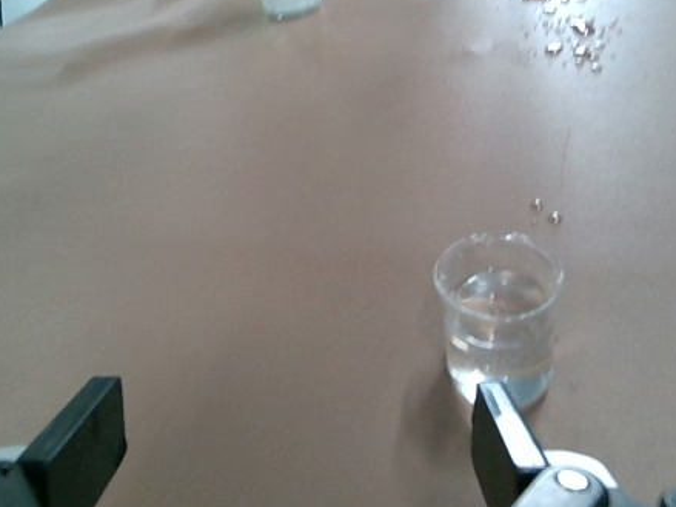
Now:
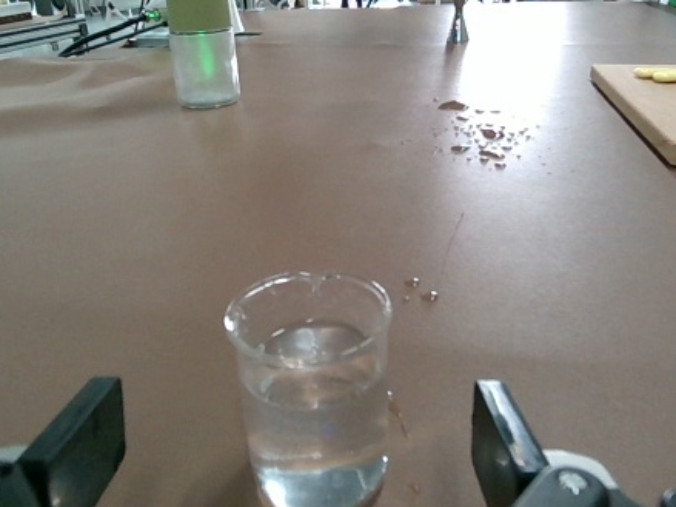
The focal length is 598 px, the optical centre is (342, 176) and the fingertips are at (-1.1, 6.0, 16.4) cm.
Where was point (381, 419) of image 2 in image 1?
[548, 344]
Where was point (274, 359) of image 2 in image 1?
[468, 306]
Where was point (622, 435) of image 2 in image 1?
out of view
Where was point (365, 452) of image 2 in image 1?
[538, 366]
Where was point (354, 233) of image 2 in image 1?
[473, 156]
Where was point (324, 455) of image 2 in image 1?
[512, 370]
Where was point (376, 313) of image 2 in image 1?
[547, 270]
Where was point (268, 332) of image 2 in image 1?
[460, 283]
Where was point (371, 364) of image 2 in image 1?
[547, 314]
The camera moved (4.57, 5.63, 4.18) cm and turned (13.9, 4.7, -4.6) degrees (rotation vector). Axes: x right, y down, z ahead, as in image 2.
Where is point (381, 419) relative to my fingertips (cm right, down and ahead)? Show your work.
Match in image 1: (548, 344)
Lens distortion: small
With the camera's turn undone = (548, 344) rotated by (-13.9, -4.7, 4.6) degrees = (492, 525)
Shift in x = 492 - 381 = 111 px
Pixels from centre = 492 - 342 = 150 px
Depth = (focal length * move right - pixels from centre * move ahead) / shift = (598 * 4.57 - 150 * 4.18) / 111 = (2732.86 - 627) / 111 = 2105.86 / 111 = 19.0 cm
Right of the camera = (x - centre x) * depth / focal length = (381 - 342) * 19.0 / 598 = 1.2 cm
Down from the camera = (y - centre y) * depth / focal length = (419 - 176) * 19.0 / 598 = 7.7 cm
From the fingertips = (right, down, depth) - fingertips = (1.2, 7.7, 19.0) - (-1.1, 6.0, 16.4) = (2.3, 1.7, 2.6) cm
Between the fingers? no
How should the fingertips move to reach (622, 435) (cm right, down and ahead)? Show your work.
Match in image 1: out of view, so can't triangulate
Depth ≈ 20.4 cm
Right of the camera ≈ 9.7 cm
Down from the camera ≈ 8.9 cm
From the fingertips = (right, down, depth) - fingertips = (9.7, 8.9, 20.4) - (-1.1, 6.0, 16.4) = (10.8, 2.9, 4.0) cm
Between the fingers? no
